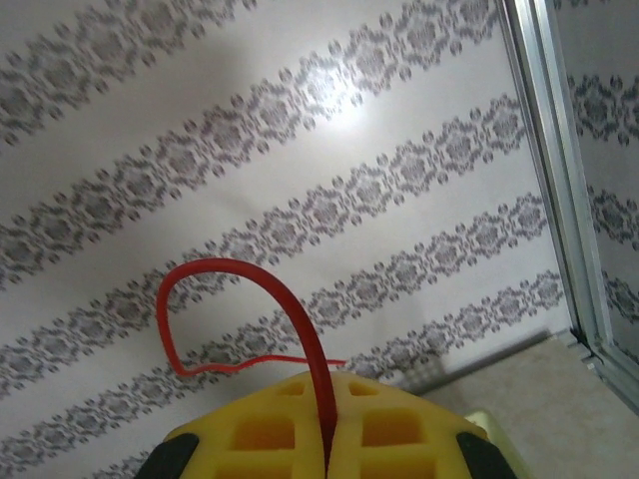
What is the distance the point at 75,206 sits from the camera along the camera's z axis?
0.462m

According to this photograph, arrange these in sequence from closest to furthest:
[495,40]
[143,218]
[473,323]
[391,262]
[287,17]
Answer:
1. [287,17]
2. [495,40]
3. [143,218]
4. [391,262]
5. [473,323]

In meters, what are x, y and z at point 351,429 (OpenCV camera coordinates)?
(0.005, 0.032, 0.067)

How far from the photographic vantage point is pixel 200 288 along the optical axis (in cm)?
52.4

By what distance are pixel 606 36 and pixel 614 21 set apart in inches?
0.59

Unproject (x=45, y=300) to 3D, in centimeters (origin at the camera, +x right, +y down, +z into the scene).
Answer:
(-35.9, 7.5, 50.9)

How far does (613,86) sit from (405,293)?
0.330 meters

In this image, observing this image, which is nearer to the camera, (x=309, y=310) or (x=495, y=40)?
(x=495, y=40)

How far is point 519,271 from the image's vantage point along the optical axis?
56.1 cm

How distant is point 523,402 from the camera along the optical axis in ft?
1.737

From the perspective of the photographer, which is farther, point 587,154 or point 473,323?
point 473,323

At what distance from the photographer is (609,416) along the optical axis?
46.8cm

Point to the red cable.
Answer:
(225,262)

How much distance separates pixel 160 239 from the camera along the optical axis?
0.490 meters

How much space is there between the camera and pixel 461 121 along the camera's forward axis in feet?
1.513

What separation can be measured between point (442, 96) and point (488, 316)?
33.4cm

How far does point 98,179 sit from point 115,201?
30mm

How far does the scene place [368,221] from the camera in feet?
1.660
